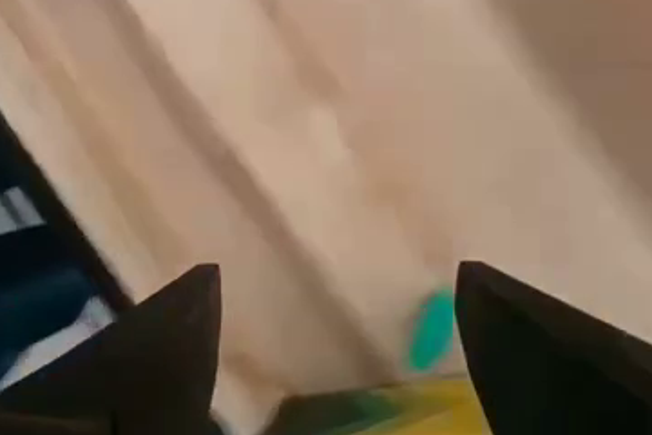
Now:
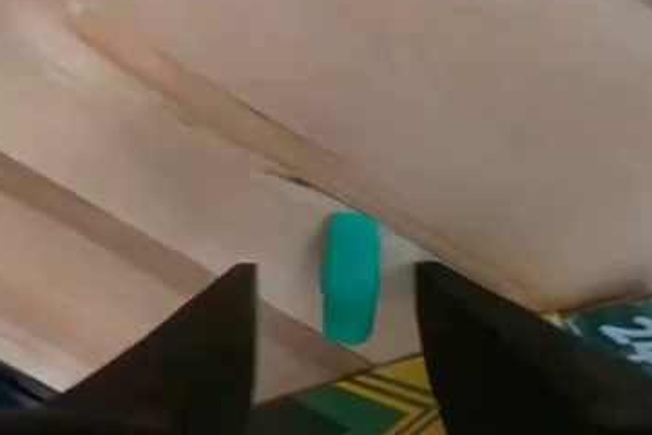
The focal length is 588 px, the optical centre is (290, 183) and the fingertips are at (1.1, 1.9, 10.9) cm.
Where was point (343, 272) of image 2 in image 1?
[426, 325]
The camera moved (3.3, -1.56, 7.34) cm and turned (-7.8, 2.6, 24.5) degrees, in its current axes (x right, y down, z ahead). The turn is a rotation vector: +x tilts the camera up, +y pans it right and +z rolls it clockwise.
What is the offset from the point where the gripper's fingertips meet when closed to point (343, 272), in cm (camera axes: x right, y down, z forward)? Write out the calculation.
Match in image 1: (426, 325)
Lens distortion: small
Corrected for the turn = (426, 325) rotated by (7.8, -2.6, -24.5) degrees = (426, 183)
Parallax in y = 183 - 272 = -89 px
Pixels from centre = 183 - 183 = 0 px
Depth = (focal length * move down - pixels from centre * move ahead) / parallax = (588 * (-1.56) - 0 * 7.34) / (-89) = (-917.28 - 0) / (-89) = -917.28 / (-89) = 10.3 cm
Right of the camera = (x - centre x) * depth / focal length = (343 - 290) * 10.3 / 588 = 0.9 cm
Down from the camera = (y - centre y) * depth / focal length = (272 - 183) * 10.3 / 588 = 1.6 cm
From the fingertips = (right, down, depth) - fingertips = (0.9, 1.6, 10.3) - (1.1, 1.9, 10.9) = (-0.2, -0.3, -0.6) cm
Would closing now pinch that exact spot? yes
